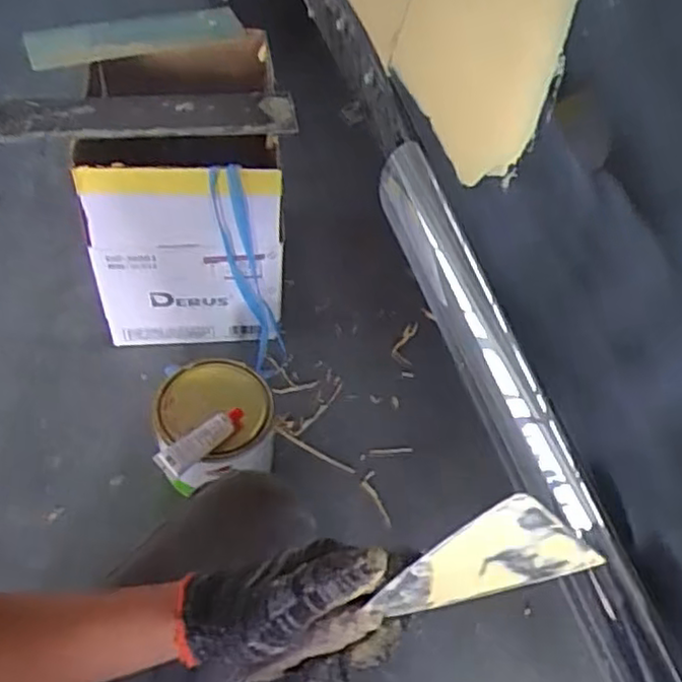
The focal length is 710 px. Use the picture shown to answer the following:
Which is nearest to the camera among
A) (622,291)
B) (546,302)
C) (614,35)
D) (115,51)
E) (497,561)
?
(497,561)

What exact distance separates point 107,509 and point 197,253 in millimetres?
440

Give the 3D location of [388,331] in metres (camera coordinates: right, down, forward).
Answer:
(0.083, -0.017, 1.236)

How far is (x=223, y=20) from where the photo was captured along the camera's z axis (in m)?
1.08

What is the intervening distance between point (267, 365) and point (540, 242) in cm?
69.8

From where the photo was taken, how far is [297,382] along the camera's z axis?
1152mm

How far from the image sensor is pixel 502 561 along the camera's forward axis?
36.5 cm

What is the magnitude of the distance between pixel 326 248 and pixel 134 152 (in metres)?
0.61

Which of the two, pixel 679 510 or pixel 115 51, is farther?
pixel 115 51

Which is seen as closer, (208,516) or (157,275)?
(208,516)

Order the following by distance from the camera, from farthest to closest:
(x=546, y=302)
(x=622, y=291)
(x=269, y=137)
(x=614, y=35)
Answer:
(x=269, y=137) > (x=546, y=302) > (x=622, y=291) > (x=614, y=35)

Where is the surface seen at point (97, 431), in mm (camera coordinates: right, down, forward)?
(-388, 145, 1125)

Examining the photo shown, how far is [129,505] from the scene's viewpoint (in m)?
1.12

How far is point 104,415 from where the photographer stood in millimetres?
1133

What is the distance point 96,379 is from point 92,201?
1.082 ft

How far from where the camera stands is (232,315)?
1130mm

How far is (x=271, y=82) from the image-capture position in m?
1.07

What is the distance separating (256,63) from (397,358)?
0.52m

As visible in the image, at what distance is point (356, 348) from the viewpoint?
3.991 ft

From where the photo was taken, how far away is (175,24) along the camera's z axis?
112.3 cm

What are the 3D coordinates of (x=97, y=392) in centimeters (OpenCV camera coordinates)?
(-39.4, 8.3, 114.4)

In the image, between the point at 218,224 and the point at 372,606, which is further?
the point at 218,224

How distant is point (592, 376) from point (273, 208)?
1.952 ft
